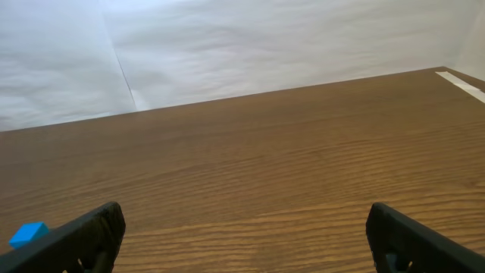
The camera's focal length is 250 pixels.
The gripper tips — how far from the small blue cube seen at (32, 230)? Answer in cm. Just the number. 34.0
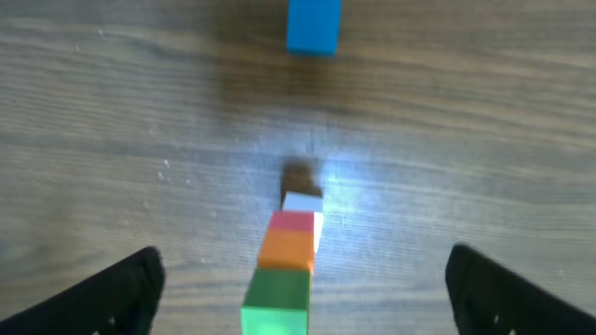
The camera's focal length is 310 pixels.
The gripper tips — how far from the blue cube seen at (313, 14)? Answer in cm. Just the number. 12.3
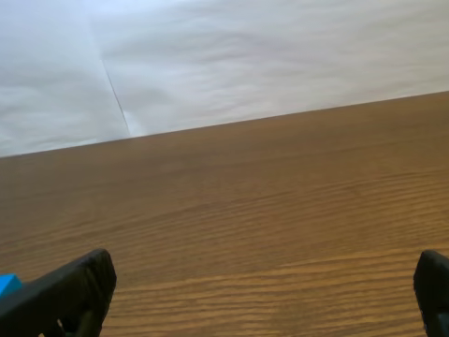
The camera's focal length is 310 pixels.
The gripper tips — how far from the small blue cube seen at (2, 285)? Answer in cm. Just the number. 34.0
